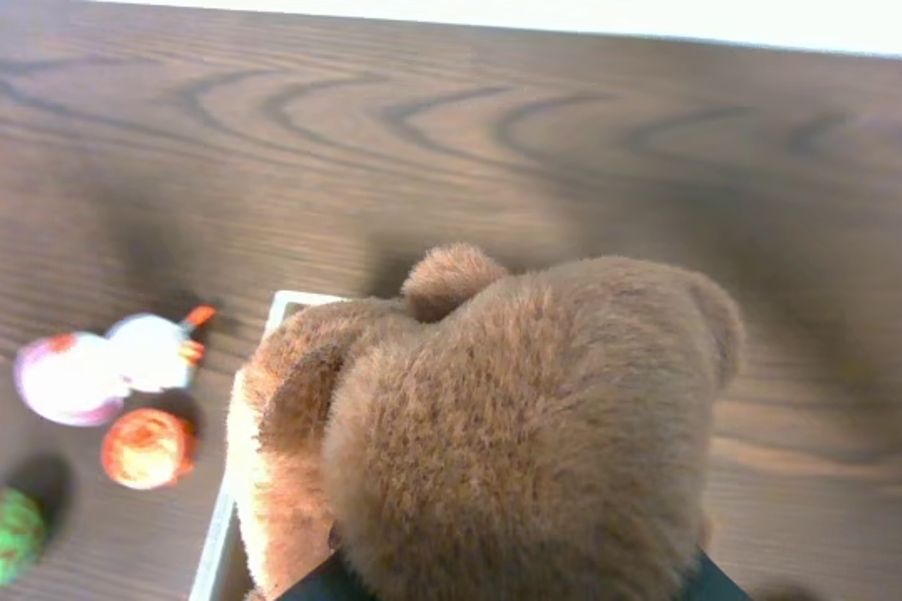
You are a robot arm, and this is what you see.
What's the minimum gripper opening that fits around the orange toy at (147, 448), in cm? 5.9 cm
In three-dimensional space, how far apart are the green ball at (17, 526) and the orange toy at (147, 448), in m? 0.091 m
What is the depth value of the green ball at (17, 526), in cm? 35.8 cm
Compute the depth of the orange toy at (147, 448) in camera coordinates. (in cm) 37.2 cm
